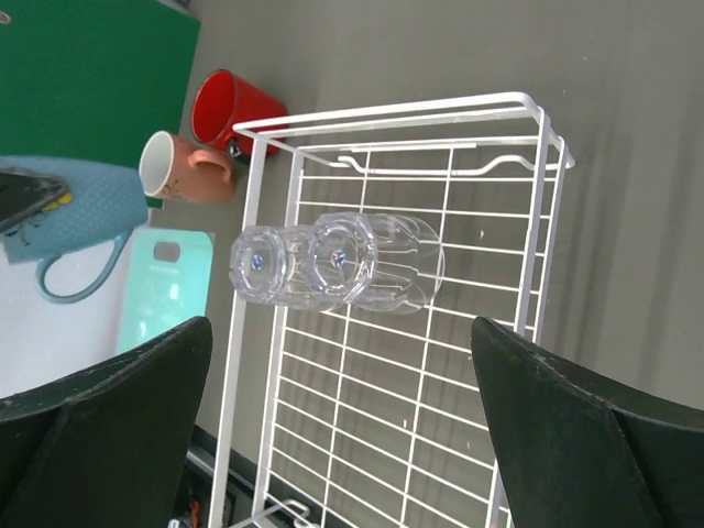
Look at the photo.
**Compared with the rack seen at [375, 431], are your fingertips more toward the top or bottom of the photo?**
top

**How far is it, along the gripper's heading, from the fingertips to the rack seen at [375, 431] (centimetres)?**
6.5

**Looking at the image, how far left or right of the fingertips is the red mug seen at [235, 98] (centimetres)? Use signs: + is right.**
-12.3

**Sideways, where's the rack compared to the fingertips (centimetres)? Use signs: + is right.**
2.7

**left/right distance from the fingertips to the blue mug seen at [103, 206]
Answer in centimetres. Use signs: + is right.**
-19.2

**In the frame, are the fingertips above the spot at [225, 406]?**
yes

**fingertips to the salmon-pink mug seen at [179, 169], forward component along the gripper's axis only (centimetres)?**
34.1

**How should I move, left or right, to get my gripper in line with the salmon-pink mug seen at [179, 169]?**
left

